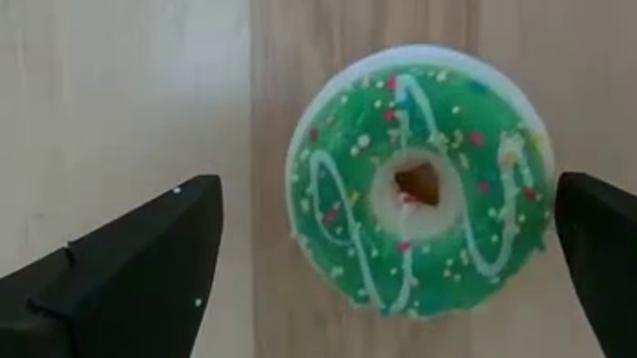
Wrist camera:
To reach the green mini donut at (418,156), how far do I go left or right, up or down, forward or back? 0.4 cm to the right, 1.1 cm up, 0.2 cm back
